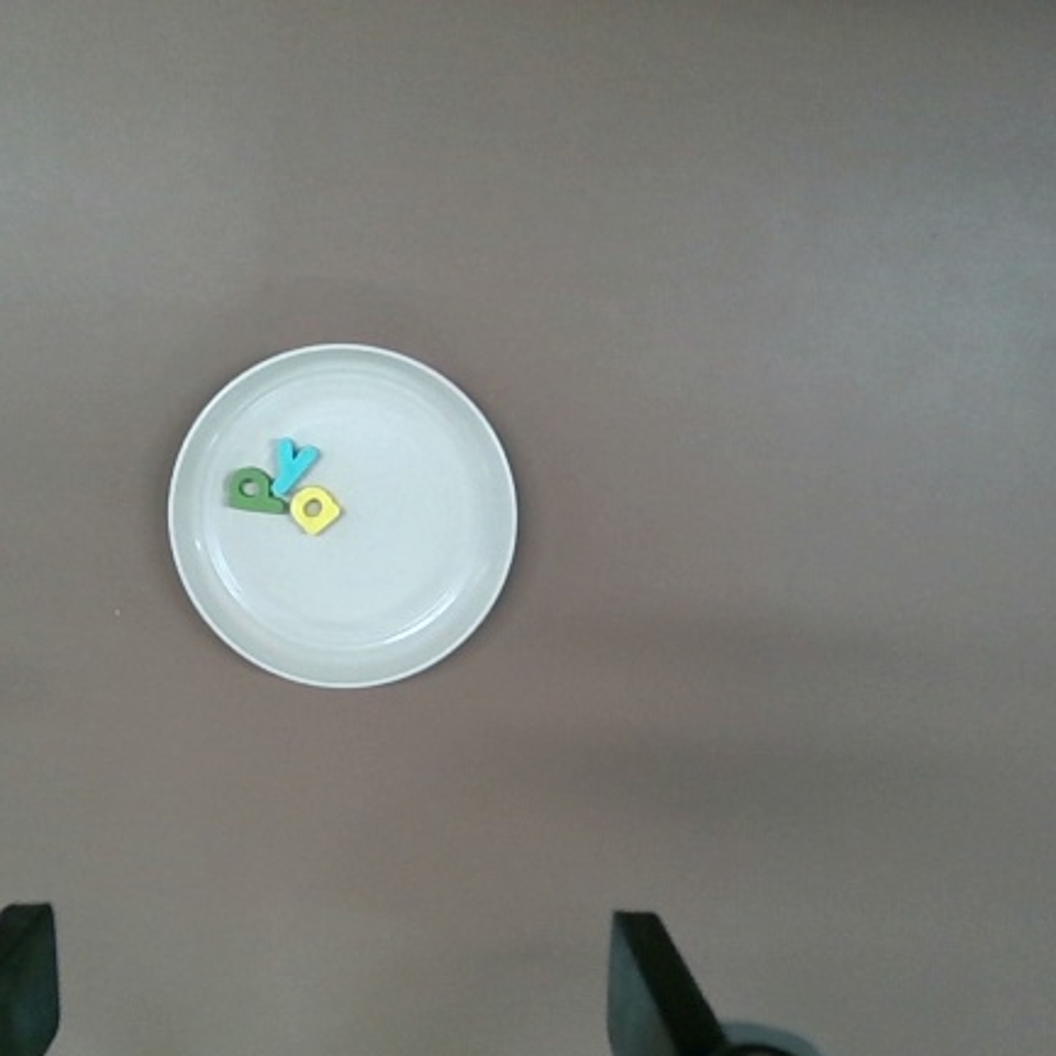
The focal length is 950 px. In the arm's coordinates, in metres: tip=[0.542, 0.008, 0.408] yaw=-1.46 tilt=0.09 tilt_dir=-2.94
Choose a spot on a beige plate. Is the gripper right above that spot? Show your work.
Beige plate: at (403, 564)
Going straight down, the gripper lands at: (372, 550)
Offset right in the picture ≈ 0.019 m
Offset up in the picture ≈ -0.009 m
Picture right, in the arm's axes = (cos(yaw), sin(yaw)) = (cos(-1.46), sin(-1.46)) = (0.111, -0.994)
Picture up, in the arm's axes = (-sin(yaw), cos(yaw)) = (0.994, 0.111)
Move = offset right × picture right + offset up × picture up = 0.019 × (0.111, -0.994) + (-0.009) × (0.994, 0.111) = (-0.007, -0.020) m
Goal = tip + move = (0.542, 0.008) + (-0.007, -0.020) = (0.535, -0.012) m
Length of the move = √((-0.007)² + (-0.020)²) = 0.021 m
Lined up (within 0.02 m)? 0.021 ≥ 0.02, so no
